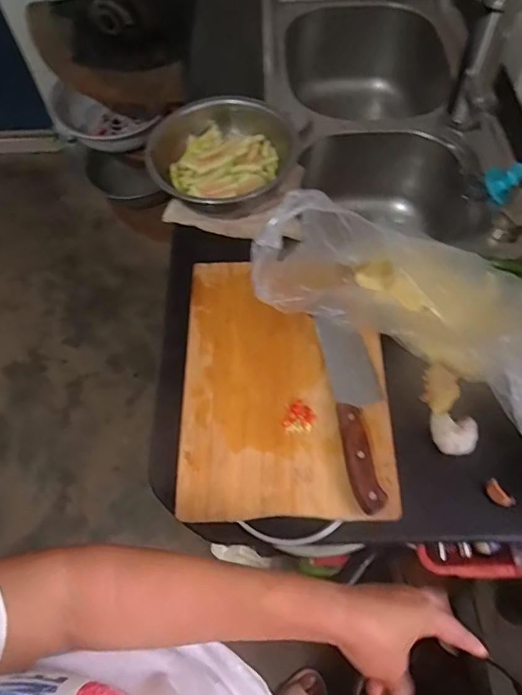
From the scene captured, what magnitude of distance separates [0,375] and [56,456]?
324 mm

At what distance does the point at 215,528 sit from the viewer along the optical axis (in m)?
0.54

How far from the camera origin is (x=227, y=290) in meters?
0.67

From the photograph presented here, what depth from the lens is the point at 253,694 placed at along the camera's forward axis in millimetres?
390

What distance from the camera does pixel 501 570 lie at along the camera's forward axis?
0.67 metres

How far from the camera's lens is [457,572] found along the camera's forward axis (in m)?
0.67

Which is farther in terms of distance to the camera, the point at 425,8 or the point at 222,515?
the point at 425,8

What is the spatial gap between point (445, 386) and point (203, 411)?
0.29 metres

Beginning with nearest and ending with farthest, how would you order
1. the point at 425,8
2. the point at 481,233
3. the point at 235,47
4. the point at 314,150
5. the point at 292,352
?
the point at 292,352 → the point at 481,233 → the point at 314,150 → the point at 425,8 → the point at 235,47

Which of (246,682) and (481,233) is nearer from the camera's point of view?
(246,682)

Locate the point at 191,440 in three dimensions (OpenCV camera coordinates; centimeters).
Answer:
(-7.9, 10.7, 56.2)

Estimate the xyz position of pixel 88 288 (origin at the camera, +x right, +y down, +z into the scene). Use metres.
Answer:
(-0.640, -0.219, 1.821)

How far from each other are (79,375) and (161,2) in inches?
40.74

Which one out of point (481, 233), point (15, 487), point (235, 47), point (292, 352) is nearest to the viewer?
point (292, 352)

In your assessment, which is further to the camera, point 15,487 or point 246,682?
point 15,487

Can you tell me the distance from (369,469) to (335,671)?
0.88 m

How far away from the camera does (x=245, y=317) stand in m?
0.65

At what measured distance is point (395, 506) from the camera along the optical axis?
0.53m

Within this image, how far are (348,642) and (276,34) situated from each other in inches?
41.20

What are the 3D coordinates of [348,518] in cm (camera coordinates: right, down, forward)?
(9.3, 18.1, 52.1)

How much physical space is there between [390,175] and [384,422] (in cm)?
51.3

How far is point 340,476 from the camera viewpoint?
539mm

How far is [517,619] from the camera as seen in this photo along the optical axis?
1080 millimetres
